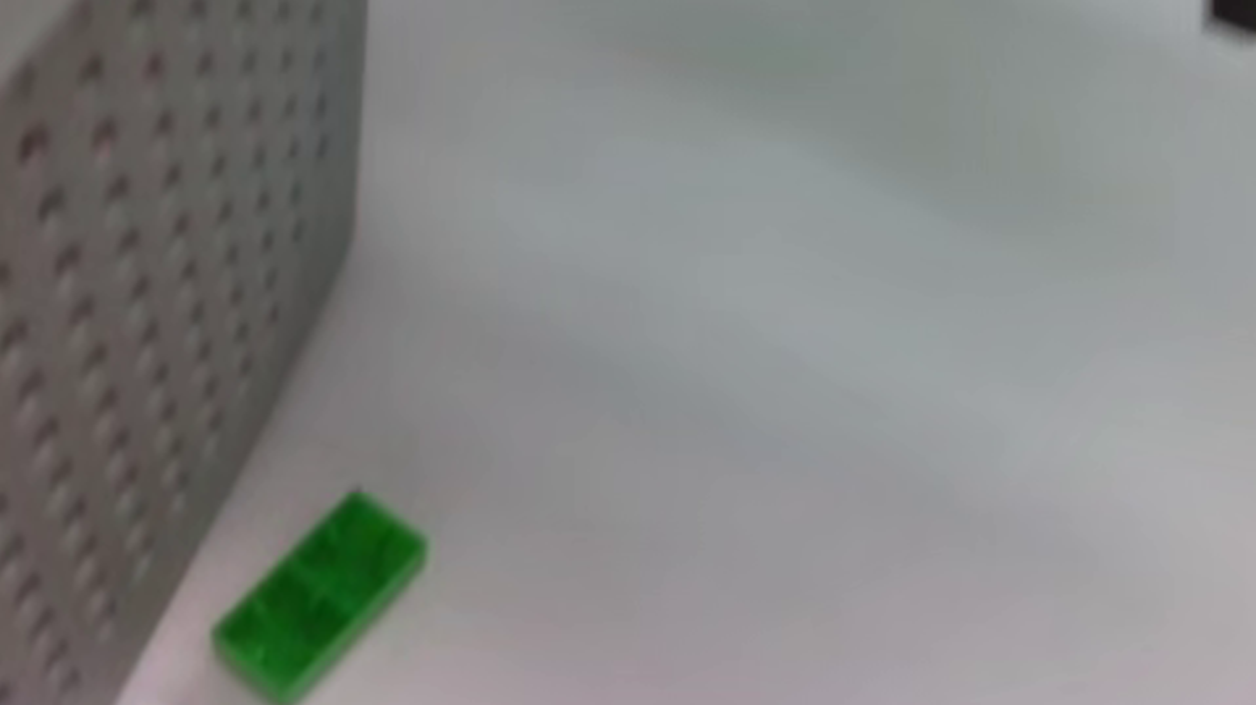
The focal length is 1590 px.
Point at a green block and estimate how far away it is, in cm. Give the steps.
Location: (323, 601)
Edge pixels: (280, 558), (358, 636)
Size in pixels = √((358 − 280)² + (636 − 558)²) = 110 px
Actual size ≈ 1.8 cm
Depth = focal length × actual size / size in pixels = 1590 × 1.8 / 110 = 26.0 cm
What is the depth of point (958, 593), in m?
0.28
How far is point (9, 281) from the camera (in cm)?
15.6
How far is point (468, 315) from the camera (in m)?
0.30
